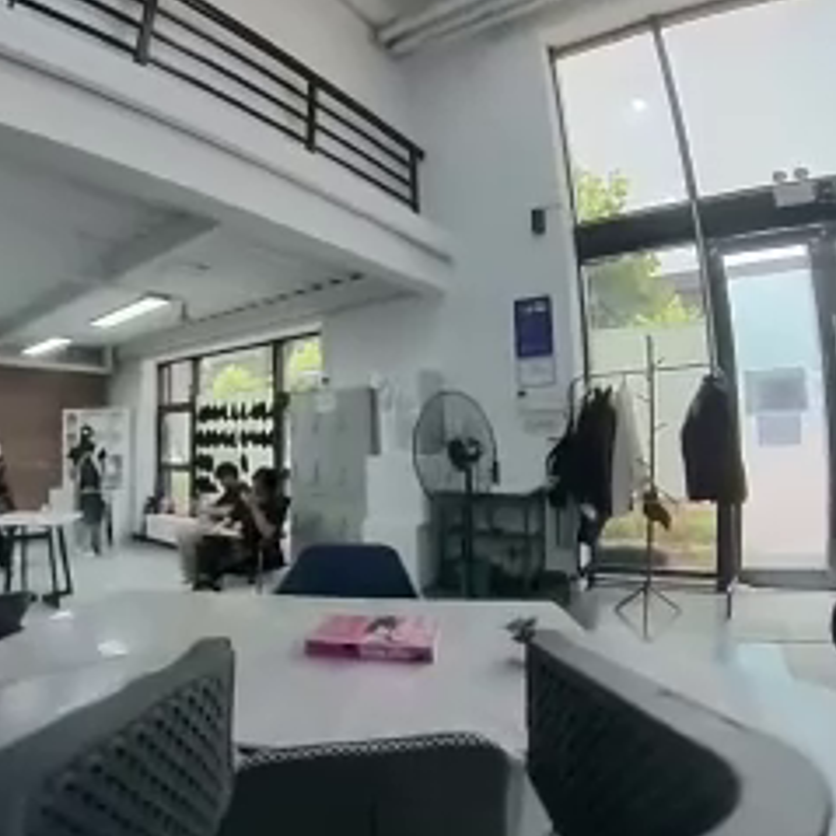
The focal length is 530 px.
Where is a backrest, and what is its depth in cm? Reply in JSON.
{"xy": [348, 571], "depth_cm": 149.0}
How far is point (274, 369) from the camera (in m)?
5.620
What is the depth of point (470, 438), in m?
3.533
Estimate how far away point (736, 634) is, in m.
2.422
